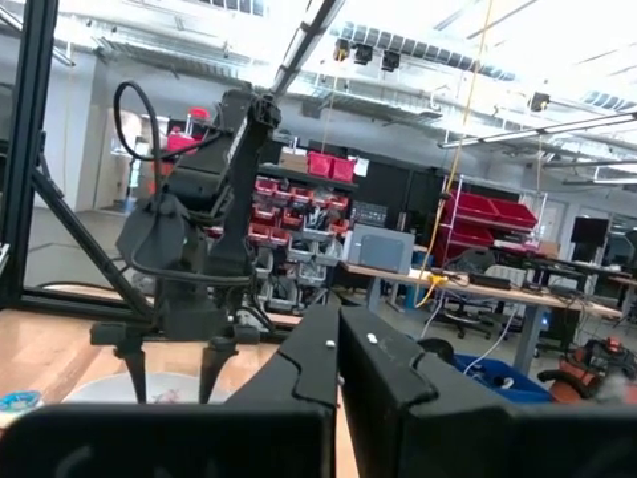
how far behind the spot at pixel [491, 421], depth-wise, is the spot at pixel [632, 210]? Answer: about 5.0 m
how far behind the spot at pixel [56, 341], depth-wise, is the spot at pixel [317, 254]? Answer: about 1.6 m
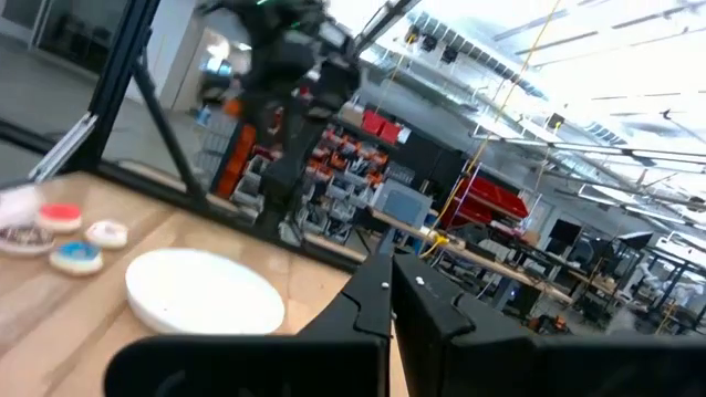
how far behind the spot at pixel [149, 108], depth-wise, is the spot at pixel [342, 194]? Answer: about 1.5 m
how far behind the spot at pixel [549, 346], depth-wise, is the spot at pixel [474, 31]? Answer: about 3.6 m
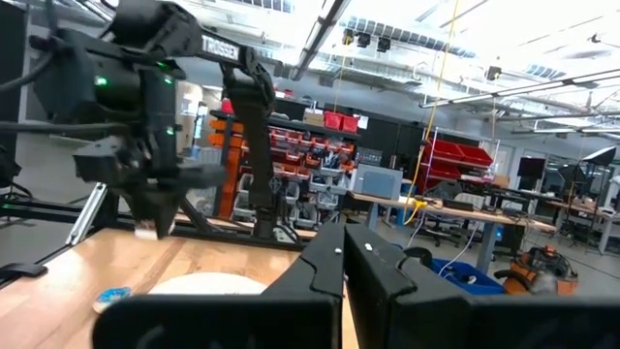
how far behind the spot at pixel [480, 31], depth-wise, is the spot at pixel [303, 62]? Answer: about 0.8 m
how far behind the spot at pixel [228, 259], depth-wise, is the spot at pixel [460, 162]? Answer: about 2.9 m
